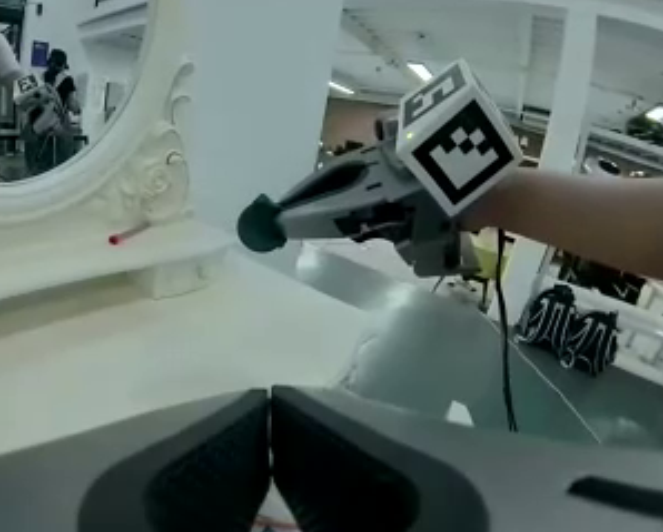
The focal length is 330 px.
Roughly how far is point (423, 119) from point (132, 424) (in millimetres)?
219

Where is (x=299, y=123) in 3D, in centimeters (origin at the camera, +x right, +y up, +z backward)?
(-8.7, 42.2, -93.8)

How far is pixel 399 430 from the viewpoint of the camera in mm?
84

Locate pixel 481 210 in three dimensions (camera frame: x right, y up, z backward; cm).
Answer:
(12.3, 4.3, -26.9)

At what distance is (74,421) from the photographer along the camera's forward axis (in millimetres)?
281

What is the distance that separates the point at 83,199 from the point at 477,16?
345.4 cm

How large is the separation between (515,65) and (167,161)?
14.689ft

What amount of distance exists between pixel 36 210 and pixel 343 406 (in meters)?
0.52

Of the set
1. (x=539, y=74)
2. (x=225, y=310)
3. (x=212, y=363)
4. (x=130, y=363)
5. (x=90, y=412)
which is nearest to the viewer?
(x=90, y=412)

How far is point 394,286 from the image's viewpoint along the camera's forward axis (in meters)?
3.13

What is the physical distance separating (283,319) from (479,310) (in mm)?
2613

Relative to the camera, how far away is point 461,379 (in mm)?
1845

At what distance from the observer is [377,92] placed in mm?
4531

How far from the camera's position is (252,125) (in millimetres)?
758

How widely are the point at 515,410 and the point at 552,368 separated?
0.66 metres

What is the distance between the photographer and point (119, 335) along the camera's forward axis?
425 millimetres

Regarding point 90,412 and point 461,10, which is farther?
point 461,10

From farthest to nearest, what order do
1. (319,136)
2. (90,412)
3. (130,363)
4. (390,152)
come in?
(319,136) → (130,363) → (90,412) → (390,152)

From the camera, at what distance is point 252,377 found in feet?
1.43

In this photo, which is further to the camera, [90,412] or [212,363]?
[212,363]

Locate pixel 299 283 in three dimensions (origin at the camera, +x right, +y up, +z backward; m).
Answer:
(-0.069, -0.039, -0.728)

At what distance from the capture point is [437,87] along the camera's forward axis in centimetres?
22.3

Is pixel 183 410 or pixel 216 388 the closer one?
pixel 183 410
